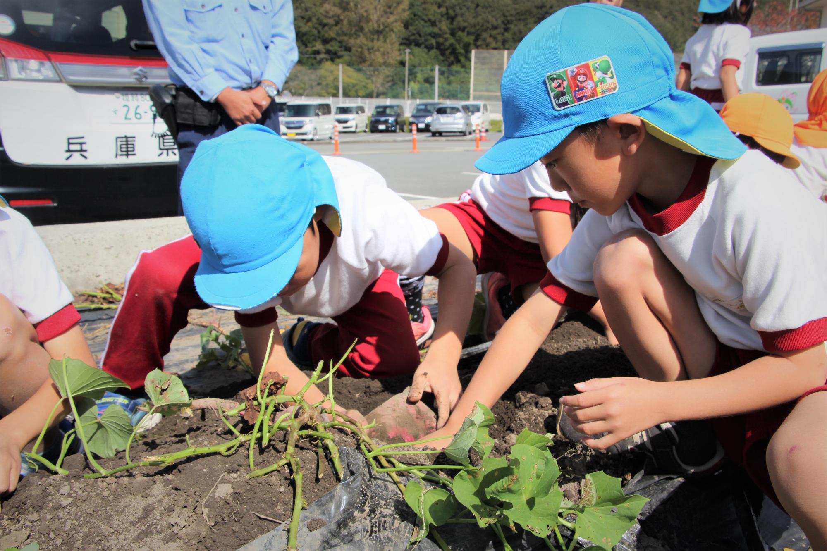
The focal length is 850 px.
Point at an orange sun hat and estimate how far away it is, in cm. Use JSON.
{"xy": [761, 123], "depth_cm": 203.7}
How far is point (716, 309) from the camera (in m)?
1.370
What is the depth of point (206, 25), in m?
2.158
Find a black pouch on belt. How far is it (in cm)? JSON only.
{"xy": [165, 105], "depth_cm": 216.1}
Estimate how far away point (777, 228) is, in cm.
122.8
